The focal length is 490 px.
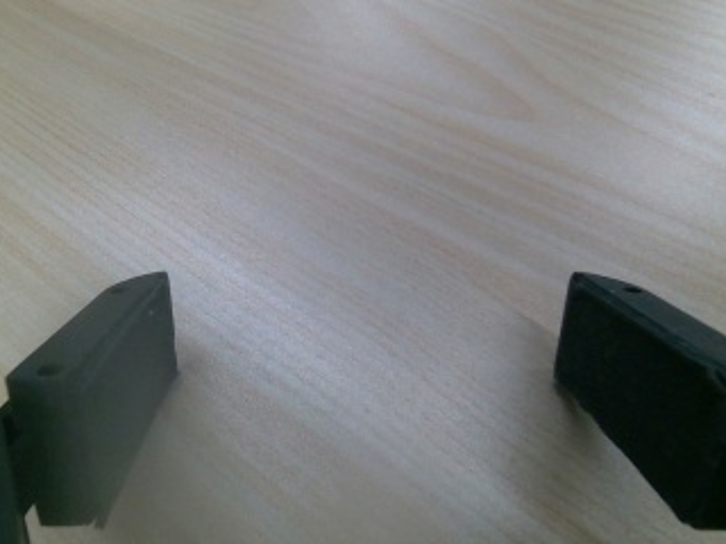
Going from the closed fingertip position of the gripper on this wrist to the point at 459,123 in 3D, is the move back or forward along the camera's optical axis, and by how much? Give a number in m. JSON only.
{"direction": "forward", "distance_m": 0.027}

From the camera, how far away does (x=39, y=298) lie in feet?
0.349

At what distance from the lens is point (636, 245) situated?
0.124 m

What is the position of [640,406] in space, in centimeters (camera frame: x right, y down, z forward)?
(4.0, 2.0, 7.5)

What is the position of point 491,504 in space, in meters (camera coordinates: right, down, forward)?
(0.024, 0.043, 0.094)

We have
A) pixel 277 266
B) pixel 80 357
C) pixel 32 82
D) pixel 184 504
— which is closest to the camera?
pixel 80 357

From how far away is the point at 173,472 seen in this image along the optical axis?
0.091 metres

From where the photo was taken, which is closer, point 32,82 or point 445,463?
point 445,463

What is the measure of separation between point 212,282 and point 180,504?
47 mm

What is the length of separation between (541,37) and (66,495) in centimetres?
17.1

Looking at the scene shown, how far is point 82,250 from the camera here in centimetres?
11.3

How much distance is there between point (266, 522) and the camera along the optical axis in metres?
0.089

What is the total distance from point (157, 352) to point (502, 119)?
11.1 centimetres

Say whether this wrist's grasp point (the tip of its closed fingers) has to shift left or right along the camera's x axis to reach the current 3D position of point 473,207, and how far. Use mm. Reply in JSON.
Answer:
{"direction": "right", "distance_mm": 28}

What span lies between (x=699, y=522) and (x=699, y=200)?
3.64 inches

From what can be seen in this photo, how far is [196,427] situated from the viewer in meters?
0.096

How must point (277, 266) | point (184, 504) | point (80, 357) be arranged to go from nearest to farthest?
point (80, 357)
point (184, 504)
point (277, 266)

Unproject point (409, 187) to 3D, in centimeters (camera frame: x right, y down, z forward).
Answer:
(1.2, -2.2, 12.8)

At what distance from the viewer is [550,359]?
4.27 inches

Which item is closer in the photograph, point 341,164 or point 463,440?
point 463,440

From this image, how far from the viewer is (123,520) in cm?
8.7

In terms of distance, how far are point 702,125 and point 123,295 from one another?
156 millimetres

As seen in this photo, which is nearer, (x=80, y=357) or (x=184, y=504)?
(x=80, y=357)

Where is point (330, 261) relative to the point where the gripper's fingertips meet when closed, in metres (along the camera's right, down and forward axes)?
(-0.007, -0.009, 0.003)

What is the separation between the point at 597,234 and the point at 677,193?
27 millimetres

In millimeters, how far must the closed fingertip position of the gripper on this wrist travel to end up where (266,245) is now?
26

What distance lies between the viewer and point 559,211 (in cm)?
12.7
